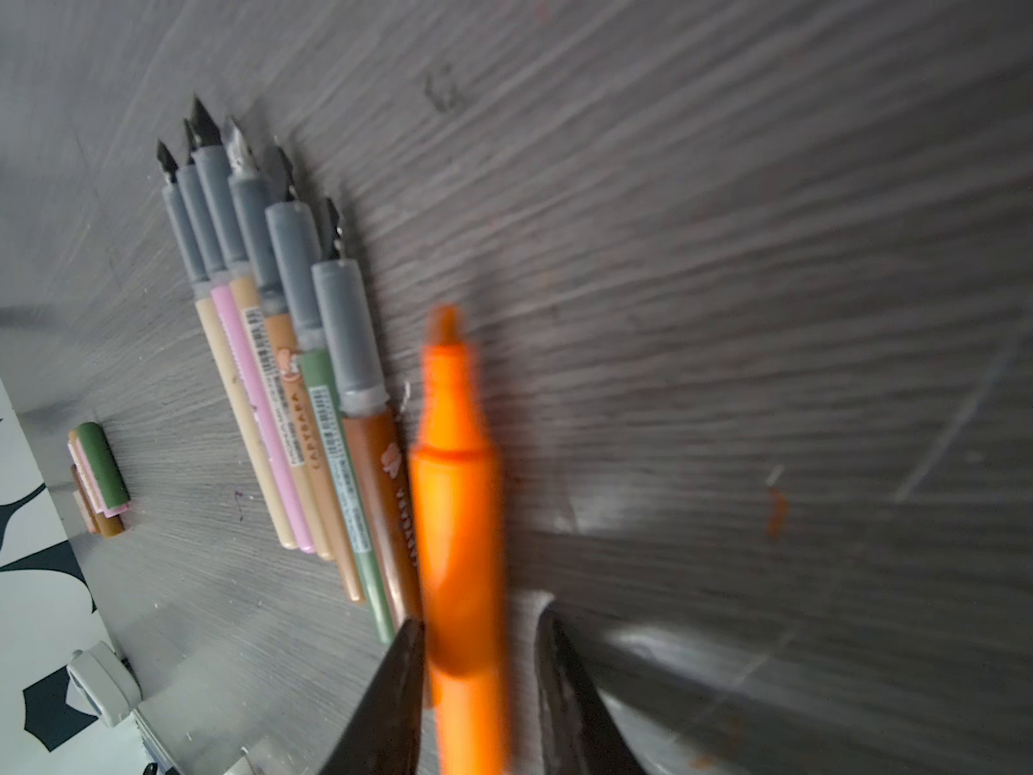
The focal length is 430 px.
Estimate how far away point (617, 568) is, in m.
0.081
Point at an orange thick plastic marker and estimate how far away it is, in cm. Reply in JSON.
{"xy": [456, 472], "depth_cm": 8.2}
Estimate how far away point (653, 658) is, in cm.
8.2
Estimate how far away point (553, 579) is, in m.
0.091
